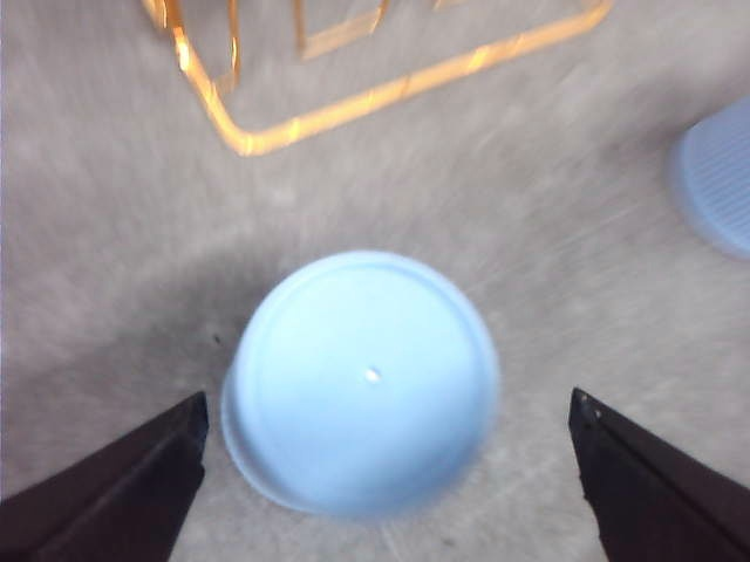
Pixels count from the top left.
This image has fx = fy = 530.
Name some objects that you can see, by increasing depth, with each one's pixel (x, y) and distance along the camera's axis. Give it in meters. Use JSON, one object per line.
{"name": "light blue plastic cup", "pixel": [365, 384], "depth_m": 0.113}
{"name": "light blue plastic cup", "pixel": [710, 164], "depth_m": 0.268}
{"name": "gold wire rack", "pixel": [554, 27], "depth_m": 0.294}

